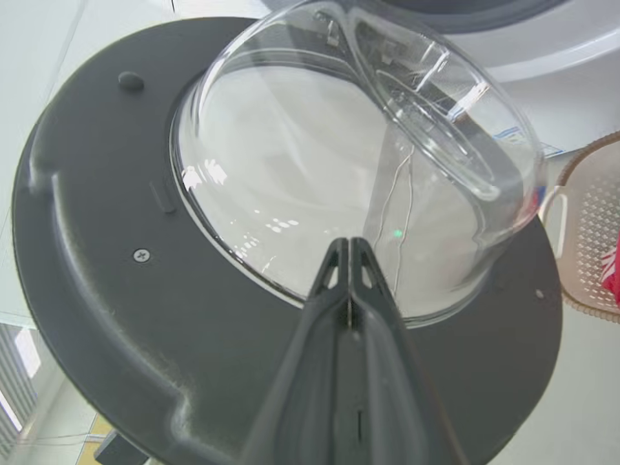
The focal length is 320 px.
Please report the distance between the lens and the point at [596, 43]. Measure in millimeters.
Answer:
313 mm
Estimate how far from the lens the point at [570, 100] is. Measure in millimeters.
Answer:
395 mm
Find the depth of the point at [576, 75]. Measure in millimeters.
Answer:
356 mm
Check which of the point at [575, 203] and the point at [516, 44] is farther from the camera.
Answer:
the point at [575, 203]
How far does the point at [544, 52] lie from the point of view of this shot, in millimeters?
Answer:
350 mm
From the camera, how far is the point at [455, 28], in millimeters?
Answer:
377 mm
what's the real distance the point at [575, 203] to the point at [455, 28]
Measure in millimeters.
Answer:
320 mm
